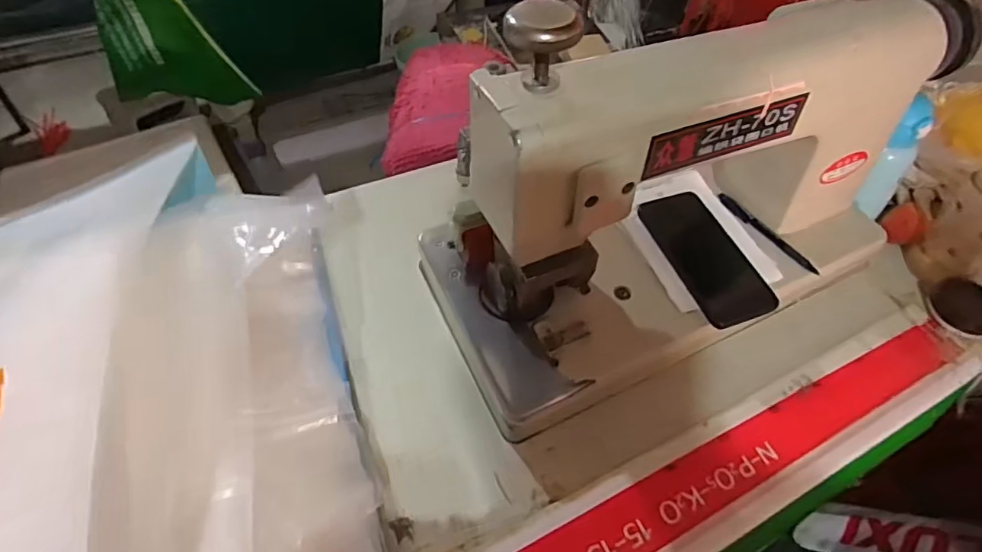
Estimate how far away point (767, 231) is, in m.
0.656
